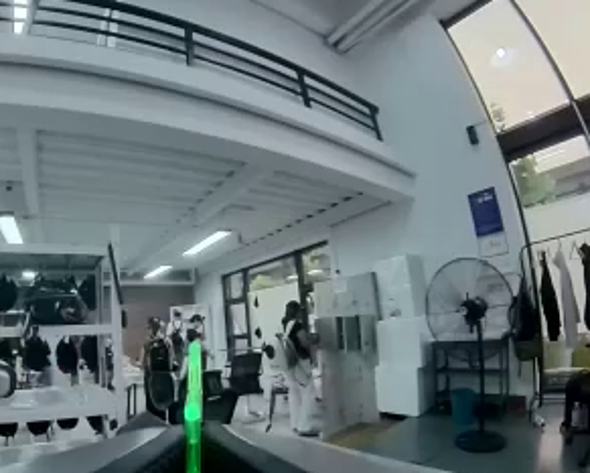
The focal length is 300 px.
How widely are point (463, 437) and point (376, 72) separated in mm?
4277

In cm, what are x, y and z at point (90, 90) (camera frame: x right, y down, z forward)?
(-115.7, -93.4, 149.8)

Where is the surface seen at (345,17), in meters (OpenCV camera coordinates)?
(0.895, -3.149, 4.211)

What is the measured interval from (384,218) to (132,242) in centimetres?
358.4

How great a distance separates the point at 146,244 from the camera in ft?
14.46

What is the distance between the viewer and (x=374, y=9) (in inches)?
146.71

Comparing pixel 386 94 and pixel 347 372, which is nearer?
pixel 347 372

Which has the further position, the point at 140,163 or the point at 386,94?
the point at 386,94

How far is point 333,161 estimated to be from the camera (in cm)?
284.7

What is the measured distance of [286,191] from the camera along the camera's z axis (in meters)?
3.72

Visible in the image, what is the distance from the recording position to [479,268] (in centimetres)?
284.5

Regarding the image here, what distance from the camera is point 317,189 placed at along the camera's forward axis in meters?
3.82

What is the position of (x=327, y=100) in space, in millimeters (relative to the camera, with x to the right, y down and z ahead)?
(424, -1572, 3605)

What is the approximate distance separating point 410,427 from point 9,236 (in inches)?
180.21

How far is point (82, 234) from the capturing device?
3496 mm

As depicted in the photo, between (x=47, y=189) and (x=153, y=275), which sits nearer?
(x=47, y=189)

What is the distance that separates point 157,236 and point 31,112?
10.236 ft

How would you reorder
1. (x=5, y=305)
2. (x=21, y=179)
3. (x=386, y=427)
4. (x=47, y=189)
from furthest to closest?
(x=386, y=427) → (x=47, y=189) → (x=21, y=179) → (x=5, y=305)

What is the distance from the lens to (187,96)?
1.96m

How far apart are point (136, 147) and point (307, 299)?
11.718 ft

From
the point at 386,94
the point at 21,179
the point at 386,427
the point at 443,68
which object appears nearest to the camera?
the point at 21,179

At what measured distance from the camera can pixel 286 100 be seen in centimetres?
250.1

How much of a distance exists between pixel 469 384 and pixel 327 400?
65.91 inches
